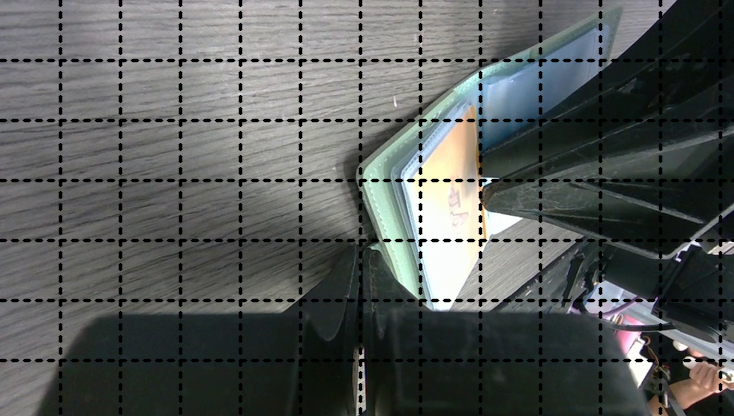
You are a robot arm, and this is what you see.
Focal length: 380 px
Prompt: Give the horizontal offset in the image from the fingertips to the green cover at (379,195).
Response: Right by 0.008 meters

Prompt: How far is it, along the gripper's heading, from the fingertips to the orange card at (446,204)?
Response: Around 0.025 meters

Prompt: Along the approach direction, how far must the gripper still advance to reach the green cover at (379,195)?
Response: Around 0.012 meters

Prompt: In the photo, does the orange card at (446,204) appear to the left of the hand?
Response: Nope

